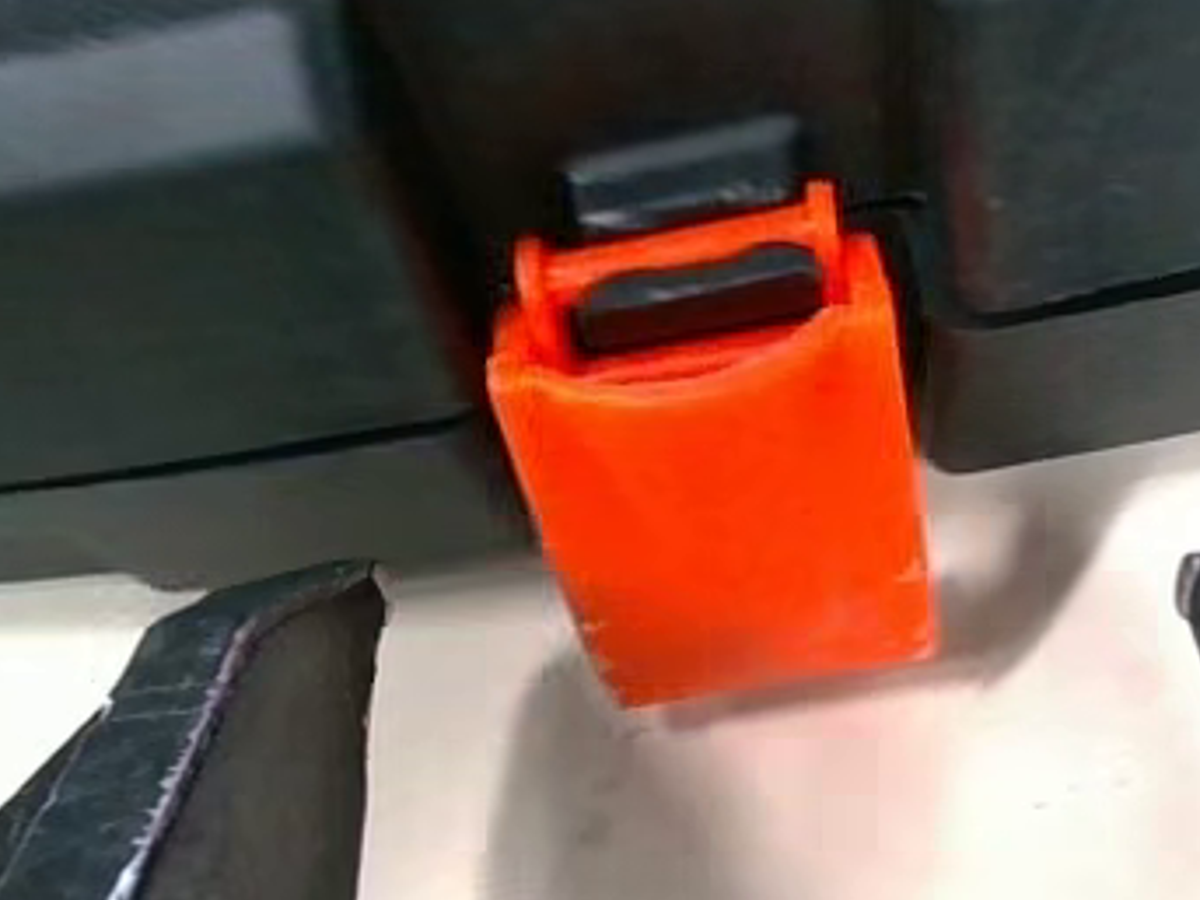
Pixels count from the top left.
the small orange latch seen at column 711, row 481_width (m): 0.027
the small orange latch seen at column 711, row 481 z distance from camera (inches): 3.7
